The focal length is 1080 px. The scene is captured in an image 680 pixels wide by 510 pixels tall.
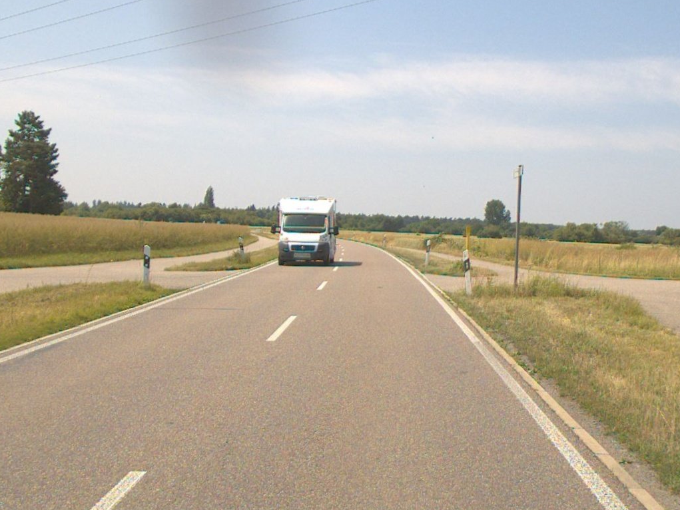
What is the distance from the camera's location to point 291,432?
8.09 m

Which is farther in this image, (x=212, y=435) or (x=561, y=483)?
(x=212, y=435)

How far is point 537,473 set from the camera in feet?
22.4

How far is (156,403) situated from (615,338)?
7.99 metres

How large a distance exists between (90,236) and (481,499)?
51.2m

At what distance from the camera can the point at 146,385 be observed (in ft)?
34.5

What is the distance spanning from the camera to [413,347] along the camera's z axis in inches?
551

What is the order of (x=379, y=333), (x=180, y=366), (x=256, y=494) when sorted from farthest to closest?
(x=379, y=333)
(x=180, y=366)
(x=256, y=494)

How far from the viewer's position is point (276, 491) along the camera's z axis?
20.9 ft

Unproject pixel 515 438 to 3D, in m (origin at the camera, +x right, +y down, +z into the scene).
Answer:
(1.29, 1.29, 7.88)

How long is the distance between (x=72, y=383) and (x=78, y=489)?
4576 millimetres

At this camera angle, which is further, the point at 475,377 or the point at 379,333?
the point at 379,333

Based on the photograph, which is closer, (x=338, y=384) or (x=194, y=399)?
(x=194, y=399)

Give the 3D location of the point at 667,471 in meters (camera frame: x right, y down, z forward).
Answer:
(2.11, 1.33, 6.83)

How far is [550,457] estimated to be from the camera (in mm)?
7343

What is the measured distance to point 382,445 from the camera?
24.9ft

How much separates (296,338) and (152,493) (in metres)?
8.66

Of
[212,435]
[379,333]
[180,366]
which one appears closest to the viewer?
[212,435]

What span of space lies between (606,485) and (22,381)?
6.47 metres

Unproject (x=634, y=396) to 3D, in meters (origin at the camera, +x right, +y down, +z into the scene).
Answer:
(2.70, 1.24, 9.73)

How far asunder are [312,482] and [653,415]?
11.7 ft

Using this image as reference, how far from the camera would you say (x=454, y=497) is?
20.3 feet

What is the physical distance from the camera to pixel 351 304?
21572mm
